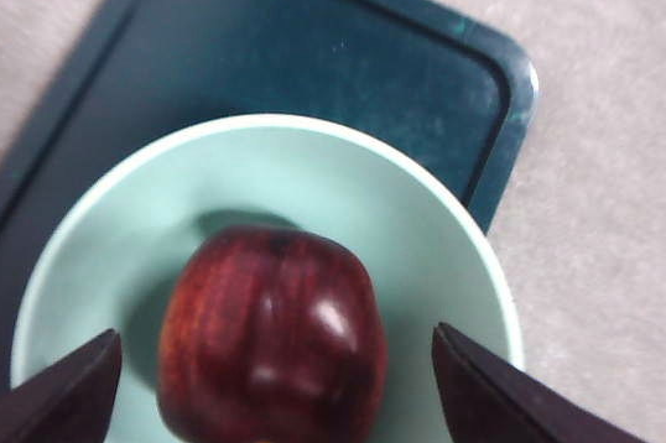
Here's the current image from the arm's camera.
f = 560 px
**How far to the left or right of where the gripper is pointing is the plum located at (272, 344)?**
Left: 0.3 cm.

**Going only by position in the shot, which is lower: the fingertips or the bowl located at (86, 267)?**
The fingertips.

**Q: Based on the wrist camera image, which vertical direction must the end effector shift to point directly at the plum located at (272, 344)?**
Down.

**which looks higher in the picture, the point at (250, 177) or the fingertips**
The point at (250, 177).

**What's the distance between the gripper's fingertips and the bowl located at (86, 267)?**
6.7 cm.

